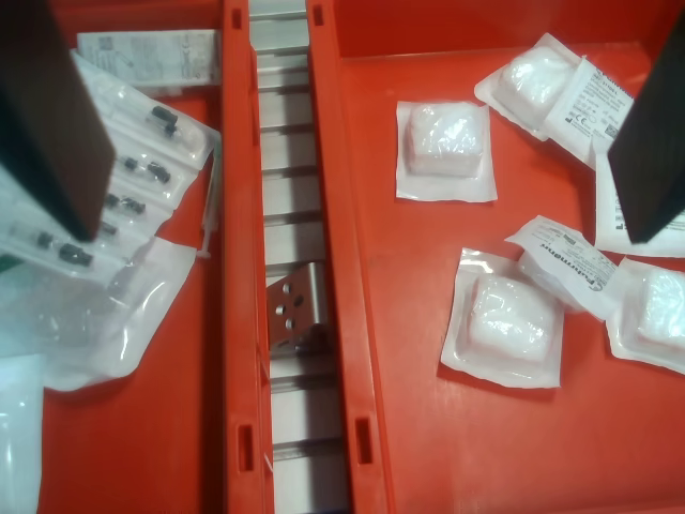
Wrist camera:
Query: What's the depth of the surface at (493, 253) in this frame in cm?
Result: 44.5 centimeters
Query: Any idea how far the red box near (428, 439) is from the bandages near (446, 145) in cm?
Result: 19.9 centimeters
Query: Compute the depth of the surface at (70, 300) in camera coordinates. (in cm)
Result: 39.6 centimeters
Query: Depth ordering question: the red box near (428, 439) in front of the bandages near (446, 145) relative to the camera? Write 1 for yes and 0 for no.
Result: 1
